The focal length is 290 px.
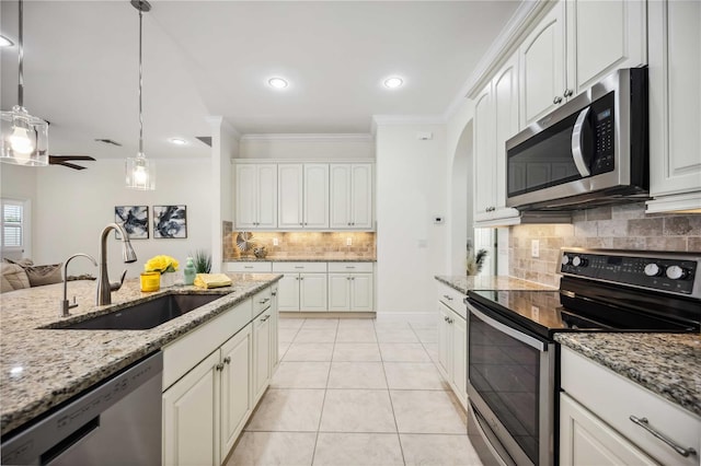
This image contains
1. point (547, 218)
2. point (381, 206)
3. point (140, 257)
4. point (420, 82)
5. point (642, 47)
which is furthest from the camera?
point (140, 257)

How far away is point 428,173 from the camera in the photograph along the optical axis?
13.4ft

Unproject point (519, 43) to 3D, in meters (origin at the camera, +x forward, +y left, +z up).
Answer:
(1.76, -1.03, 1.16)

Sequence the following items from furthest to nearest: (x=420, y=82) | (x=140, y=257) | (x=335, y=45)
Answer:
(x=140, y=257) > (x=420, y=82) > (x=335, y=45)

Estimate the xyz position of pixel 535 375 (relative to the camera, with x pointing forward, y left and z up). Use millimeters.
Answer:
(1116, -712, -551)

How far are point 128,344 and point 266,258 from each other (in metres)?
3.73

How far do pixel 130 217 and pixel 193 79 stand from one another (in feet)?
14.9

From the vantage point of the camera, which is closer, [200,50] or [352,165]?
[200,50]

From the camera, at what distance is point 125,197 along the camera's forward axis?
6.25 m

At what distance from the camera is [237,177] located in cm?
457

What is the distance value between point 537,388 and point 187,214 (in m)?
6.75

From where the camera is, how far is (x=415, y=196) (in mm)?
4070

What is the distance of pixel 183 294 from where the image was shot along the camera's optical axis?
174 cm

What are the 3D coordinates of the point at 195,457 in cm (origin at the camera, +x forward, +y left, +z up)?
(118, 63, -92)

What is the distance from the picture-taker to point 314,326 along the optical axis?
395 cm

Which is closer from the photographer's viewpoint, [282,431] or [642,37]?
[642,37]

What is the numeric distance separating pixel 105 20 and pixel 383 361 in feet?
12.2

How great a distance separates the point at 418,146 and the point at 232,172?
9.43ft

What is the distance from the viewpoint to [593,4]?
4.00 feet

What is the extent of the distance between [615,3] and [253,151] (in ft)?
15.0

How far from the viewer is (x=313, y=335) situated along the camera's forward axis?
358cm

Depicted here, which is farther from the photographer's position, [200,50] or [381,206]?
[381,206]

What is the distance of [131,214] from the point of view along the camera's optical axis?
6.21 m
